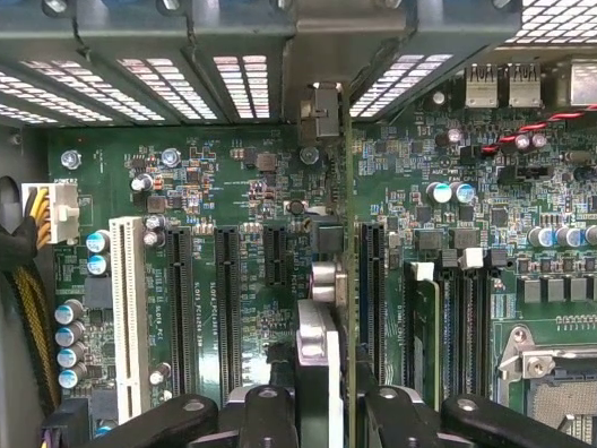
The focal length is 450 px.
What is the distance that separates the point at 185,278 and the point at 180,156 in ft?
0.170

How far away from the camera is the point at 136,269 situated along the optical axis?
0.586ft

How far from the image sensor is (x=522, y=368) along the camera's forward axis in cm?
19.7

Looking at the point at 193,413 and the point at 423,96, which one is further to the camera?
the point at 423,96

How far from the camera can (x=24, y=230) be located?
143mm

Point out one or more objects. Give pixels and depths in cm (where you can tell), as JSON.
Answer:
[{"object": "gpu", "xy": [318, 355]}, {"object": "CPU socket", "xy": [571, 371], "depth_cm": 20.1}, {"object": "motherboard", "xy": [249, 173], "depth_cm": 18.9}, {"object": "small capacitors", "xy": [440, 194], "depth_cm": 18.6}]

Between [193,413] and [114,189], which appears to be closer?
[193,413]

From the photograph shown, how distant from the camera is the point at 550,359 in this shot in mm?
199

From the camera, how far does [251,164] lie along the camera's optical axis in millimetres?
187

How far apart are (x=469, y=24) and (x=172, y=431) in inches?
3.88

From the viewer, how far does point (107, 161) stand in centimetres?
18.6

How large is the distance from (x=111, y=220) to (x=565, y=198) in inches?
7.64

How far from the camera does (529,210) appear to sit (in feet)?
0.643

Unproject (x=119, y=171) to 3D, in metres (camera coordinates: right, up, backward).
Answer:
(-0.076, 0.022, -0.186)

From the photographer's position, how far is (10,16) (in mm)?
77

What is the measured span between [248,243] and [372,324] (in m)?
0.063

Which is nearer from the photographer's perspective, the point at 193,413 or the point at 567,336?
the point at 193,413

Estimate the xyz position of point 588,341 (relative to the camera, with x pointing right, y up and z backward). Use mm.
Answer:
(131, -53, -202)
